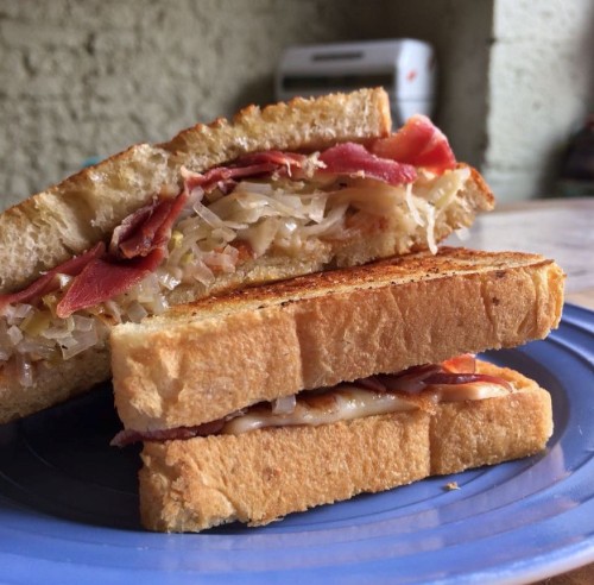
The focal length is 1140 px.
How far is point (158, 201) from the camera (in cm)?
31.6
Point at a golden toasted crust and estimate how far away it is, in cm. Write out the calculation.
Position in the image: (328, 331)
Edges: (114, 381), (560, 281)
Span in pixels = sqrt((560 - 114)**2 + (381 - 281)**2) = 457 px
Real span ~ 11.0 cm
Depth = focal length * real span / span in pixels = 1140 * 11.0 / 457 = 27.4 cm
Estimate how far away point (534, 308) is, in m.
0.29
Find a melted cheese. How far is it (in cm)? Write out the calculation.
Position in the image: (354, 406)
Edges: (226, 422), (504, 387)
Span in pixels = sqrt((504 - 226)**2 + (422 - 387)**2) = 280 px
Real span ~ 6.9 cm
Depth = focal length * real span / span in pixels = 1140 * 6.9 / 280 = 28.1 cm
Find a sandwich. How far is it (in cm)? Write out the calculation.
Position in the image: (332, 387)
Edges: (114, 440), (556, 322)
Span in pixels = sqrt((556 - 114)**2 + (440 - 322)**2) = 457 px
Real span ~ 11.1 cm
Depth = focal length * real span / span in pixels = 1140 * 11.1 / 457 = 27.7 cm
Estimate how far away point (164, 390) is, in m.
0.26
